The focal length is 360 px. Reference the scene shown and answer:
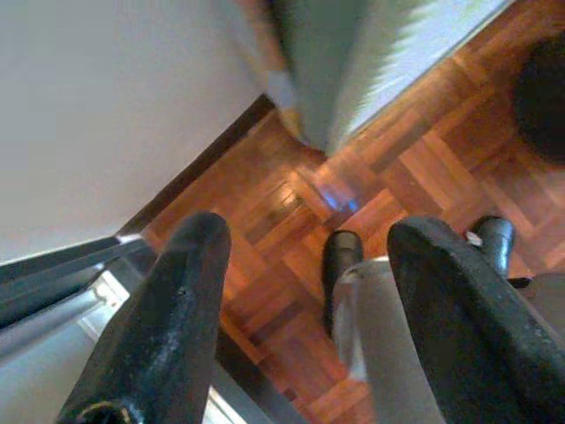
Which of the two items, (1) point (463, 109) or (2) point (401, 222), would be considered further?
(1) point (463, 109)

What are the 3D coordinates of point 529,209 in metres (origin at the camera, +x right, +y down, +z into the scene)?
(0.426, -0.003, 0.626)

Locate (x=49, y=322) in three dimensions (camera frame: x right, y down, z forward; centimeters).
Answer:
(-26.8, 12.7, 40.7)

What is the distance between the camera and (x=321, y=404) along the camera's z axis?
680 mm

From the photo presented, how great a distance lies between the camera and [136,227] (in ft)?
1.97

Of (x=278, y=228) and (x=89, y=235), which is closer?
(x=89, y=235)

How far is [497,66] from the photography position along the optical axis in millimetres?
604

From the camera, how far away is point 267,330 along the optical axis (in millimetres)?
676

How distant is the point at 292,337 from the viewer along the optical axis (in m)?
0.67

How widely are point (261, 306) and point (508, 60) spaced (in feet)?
1.99

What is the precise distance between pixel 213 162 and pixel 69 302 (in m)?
0.30

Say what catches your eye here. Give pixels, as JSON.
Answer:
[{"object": "mattress", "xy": [371, 62]}]

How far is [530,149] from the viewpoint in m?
0.61

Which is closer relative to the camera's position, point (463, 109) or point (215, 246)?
point (215, 246)

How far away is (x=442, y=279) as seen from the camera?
2.85 inches

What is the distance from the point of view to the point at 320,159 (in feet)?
2.10

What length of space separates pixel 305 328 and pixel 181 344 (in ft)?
2.12

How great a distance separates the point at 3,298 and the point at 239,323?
0.42m
